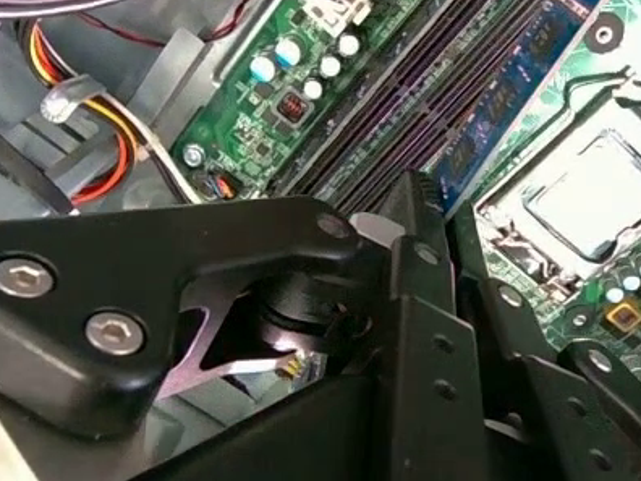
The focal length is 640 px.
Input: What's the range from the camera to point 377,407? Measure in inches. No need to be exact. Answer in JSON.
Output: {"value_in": 3}
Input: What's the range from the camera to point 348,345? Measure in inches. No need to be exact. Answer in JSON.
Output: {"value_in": 4}
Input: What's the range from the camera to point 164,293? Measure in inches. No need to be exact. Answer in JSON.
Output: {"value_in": 3}
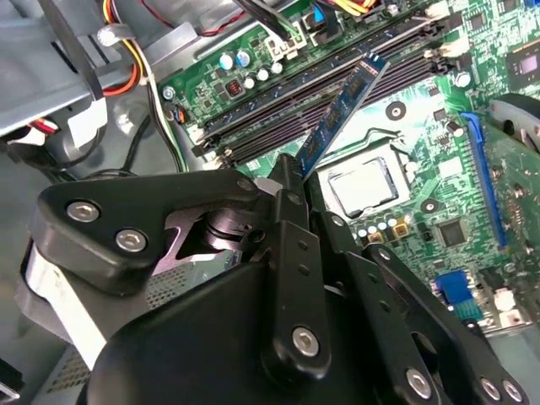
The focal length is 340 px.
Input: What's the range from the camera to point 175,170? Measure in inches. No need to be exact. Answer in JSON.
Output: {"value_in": 10}
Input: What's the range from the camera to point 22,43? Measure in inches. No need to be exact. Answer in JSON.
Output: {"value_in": 5}
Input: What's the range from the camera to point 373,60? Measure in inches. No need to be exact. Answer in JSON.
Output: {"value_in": 5}
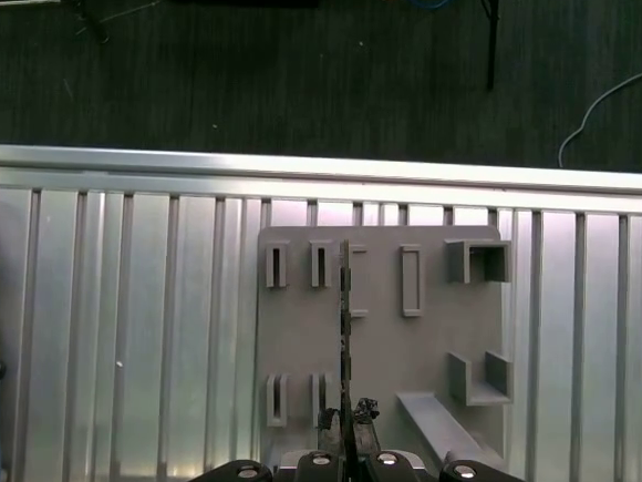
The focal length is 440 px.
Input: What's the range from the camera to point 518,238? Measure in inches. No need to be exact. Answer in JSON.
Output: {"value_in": 15}
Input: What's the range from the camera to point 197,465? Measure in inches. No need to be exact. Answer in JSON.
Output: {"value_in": 14}
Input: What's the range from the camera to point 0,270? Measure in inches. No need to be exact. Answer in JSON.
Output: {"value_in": 14}
